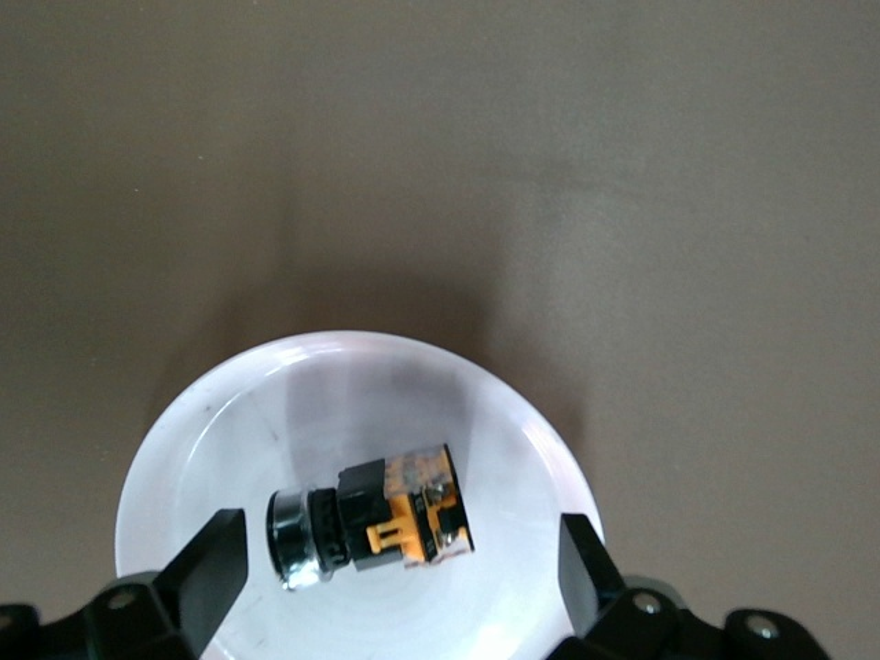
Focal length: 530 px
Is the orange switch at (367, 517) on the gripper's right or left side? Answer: left
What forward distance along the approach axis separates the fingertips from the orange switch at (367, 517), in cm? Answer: 0.6 centimeters
